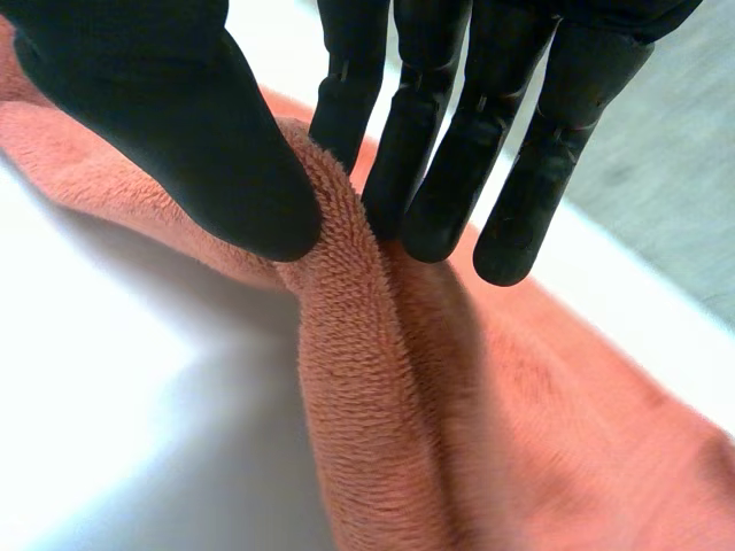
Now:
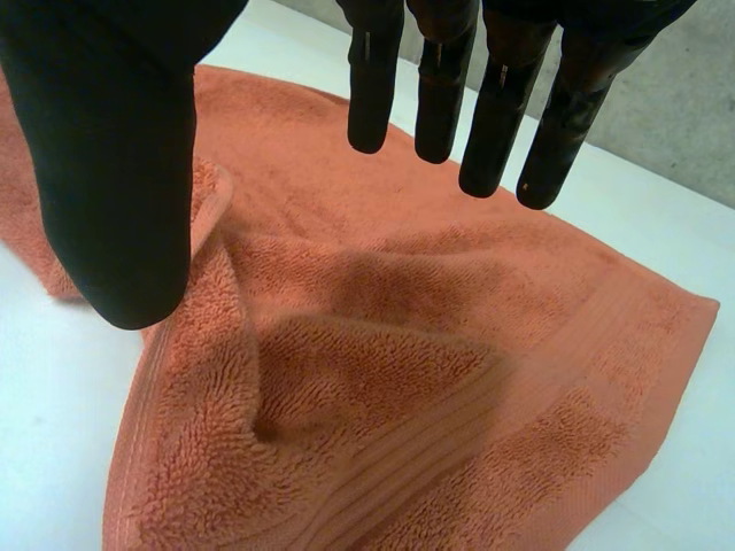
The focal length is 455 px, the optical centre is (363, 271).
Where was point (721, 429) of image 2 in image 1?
out of view
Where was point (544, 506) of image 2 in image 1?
out of view
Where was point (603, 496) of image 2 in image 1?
out of view
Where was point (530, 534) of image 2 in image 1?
out of view
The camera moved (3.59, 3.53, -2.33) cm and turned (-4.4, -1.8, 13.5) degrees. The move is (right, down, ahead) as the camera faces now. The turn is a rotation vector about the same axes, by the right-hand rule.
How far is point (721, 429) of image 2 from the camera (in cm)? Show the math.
In image 1: out of view, so can't triangulate
Estimated depth ≈ 24.0 cm
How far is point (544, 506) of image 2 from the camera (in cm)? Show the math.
In image 1: out of view, so can't triangulate
Estimated depth ≈ 17.7 cm
